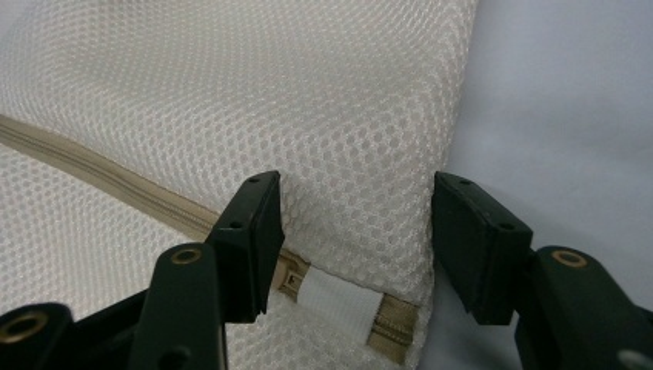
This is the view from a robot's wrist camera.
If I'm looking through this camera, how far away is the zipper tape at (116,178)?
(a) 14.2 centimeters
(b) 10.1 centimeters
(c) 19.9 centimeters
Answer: a
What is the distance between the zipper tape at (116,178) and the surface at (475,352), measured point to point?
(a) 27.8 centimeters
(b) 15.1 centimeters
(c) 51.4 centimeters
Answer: b
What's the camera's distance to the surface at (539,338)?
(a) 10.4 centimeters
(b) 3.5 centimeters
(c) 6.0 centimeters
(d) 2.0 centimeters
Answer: c
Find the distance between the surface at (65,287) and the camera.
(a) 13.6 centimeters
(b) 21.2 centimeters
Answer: a
